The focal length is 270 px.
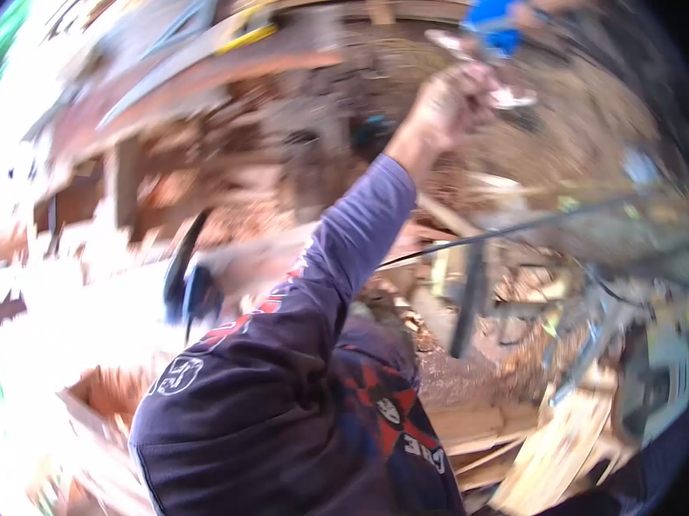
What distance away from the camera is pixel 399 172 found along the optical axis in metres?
0.310

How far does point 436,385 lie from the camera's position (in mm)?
1525

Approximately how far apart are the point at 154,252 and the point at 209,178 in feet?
1.856

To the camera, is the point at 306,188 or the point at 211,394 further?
the point at 306,188

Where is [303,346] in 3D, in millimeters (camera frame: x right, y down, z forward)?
(-36, 80, 229)

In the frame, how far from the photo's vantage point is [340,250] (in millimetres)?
317

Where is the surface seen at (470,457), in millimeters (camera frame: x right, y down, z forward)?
(820, 1229, 1155)

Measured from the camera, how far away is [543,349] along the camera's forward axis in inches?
58.50

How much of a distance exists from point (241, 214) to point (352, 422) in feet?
4.406

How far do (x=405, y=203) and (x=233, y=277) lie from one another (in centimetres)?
54.0

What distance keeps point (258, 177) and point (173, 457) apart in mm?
1115

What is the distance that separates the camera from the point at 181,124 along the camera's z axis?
106.6 centimetres

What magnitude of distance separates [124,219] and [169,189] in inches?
23.09

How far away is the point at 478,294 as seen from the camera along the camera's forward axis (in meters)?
0.453

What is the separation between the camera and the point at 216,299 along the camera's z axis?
658mm

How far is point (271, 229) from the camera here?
54.40 inches

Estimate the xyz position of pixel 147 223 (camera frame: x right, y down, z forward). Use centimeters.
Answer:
(-113.5, -21.2, 121.8)

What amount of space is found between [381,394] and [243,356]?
26.1 centimetres

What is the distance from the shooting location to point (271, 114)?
1082mm
